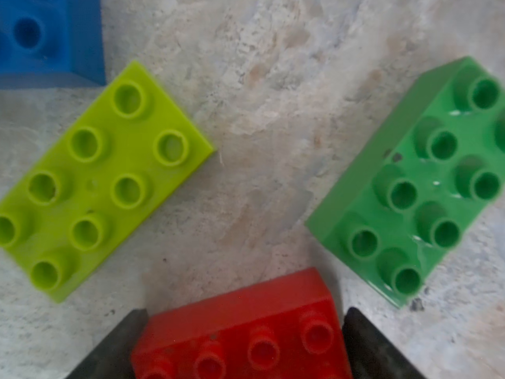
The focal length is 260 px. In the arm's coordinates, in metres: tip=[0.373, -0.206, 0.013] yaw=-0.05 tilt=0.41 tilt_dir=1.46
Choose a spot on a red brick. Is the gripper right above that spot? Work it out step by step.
Red brick: at (245, 333)
Going straight down, the gripper lands at: (244, 316)
Error right in the picture ≈ 0.000 m
Error up in the picture ≈ 0.008 m (as if seen from straight overhead; perspective puts the point's pixel below the landing spot)
Picture right, in the arm's axes = (cos(yaw), sin(yaw)) = (cos(-0.05), sin(-0.05)) = (0.999, -0.050)
Picture up, in the arm's axes = (-sin(yaw), cos(yaw)) = (0.050, 0.999)
Move = error right · picture right + error up · picture up = 0.000 · (0.999, -0.050) + 0.008 · (0.050, 0.999) = (0.000, 0.008) m
New position = tip + move = (0.373, -0.206) + (0.000, 0.008) = (0.373, -0.198) m
Length of the move = √(0.000² + 0.008²) = 0.008 m
Lined up (within 0.02 m)? 0.008 < 0.02, so yes
